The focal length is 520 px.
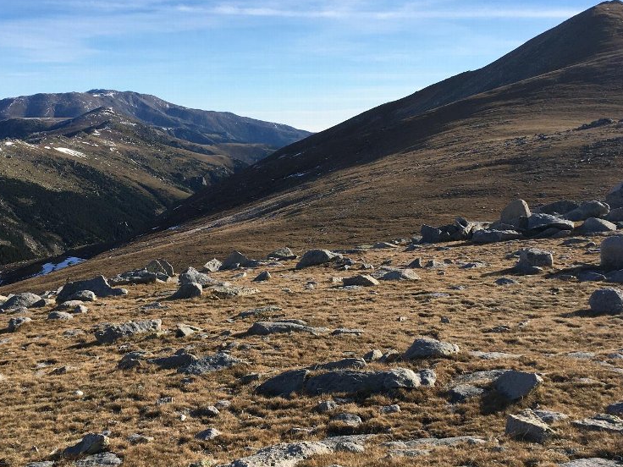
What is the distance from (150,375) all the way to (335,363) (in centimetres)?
849

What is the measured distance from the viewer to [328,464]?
14386mm

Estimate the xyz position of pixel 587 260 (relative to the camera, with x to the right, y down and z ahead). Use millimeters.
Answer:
(18980, 1795, 38906)

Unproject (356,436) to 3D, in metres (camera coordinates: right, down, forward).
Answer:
(1.32, 6.22, 16.65)

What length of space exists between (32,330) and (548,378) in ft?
95.8

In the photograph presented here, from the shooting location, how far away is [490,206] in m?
65.6

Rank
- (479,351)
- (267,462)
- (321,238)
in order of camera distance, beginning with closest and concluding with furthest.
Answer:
(267,462) → (479,351) → (321,238)

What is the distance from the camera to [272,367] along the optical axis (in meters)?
23.0

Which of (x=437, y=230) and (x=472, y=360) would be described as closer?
(x=472, y=360)

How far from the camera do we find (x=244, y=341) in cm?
2678

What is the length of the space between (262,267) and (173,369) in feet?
87.7

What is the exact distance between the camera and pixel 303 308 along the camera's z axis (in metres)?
32.9

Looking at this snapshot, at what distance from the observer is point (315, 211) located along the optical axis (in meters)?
77.1

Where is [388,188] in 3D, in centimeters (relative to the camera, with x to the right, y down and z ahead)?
(1152, -693, 8125)

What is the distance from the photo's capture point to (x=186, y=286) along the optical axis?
1519 inches

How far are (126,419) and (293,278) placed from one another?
2460cm

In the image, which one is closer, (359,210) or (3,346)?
(3,346)

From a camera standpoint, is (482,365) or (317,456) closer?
(317,456)

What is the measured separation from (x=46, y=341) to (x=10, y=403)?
8972 millimetres

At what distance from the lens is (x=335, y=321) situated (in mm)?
29513

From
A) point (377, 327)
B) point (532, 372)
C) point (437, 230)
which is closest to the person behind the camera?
point (532, 372)

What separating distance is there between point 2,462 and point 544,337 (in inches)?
875

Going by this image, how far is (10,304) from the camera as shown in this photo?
39.6 meters
